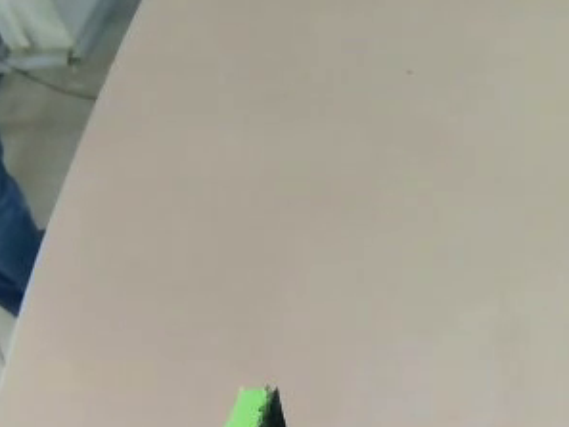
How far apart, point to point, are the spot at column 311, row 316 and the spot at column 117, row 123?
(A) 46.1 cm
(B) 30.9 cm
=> B
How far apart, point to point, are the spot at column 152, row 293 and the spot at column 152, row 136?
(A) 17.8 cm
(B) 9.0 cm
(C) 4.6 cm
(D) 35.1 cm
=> A
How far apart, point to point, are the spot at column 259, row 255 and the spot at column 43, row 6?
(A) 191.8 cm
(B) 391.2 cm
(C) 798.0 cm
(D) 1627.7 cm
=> A
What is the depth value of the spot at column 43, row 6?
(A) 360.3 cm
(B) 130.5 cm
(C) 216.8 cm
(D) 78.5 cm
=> C
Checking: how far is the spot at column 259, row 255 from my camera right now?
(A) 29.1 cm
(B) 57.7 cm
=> B
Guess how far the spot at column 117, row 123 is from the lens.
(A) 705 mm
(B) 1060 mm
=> A
